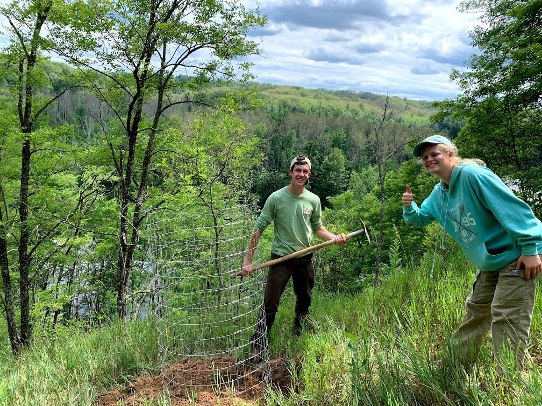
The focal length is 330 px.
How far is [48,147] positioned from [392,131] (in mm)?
47806

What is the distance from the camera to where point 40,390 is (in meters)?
2.85

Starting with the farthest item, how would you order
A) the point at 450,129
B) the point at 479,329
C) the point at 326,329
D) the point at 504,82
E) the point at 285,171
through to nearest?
1. the point at 285,171
2. the point at 450,129
3. the point at 504,82
4. the point at 326,329
5. the point at 479,329

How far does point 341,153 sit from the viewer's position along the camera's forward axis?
47.3 meters

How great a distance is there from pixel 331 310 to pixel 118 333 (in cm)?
263

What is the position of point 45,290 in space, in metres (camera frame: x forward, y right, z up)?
(13.73, -9.31, -3.60)

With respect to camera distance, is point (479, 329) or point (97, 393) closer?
point (479, 329)

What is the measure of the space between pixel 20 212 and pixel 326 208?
48.0 ft

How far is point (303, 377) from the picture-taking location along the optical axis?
245cm

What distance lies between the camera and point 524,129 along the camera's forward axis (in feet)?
30.9

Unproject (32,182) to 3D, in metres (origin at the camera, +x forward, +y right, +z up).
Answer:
(9.98, -7.18, 0.62)

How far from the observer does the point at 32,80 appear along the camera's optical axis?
7414 mm

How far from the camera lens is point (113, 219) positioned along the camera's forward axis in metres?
17.0

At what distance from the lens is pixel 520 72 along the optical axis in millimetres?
8539

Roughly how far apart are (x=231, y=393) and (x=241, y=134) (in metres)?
6.40

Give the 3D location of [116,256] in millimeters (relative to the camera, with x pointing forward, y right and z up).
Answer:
(18672, -8671, -3030)

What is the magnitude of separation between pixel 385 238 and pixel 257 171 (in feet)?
28.6

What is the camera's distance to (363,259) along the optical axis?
762 inches

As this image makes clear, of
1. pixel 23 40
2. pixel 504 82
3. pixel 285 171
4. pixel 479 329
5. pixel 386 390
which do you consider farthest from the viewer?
pixel 285 171

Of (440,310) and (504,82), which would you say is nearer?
(440,310)

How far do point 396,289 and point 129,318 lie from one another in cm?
413

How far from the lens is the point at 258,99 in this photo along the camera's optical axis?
801 cm

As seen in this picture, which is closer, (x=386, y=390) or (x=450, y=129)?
(x=386, y=390)
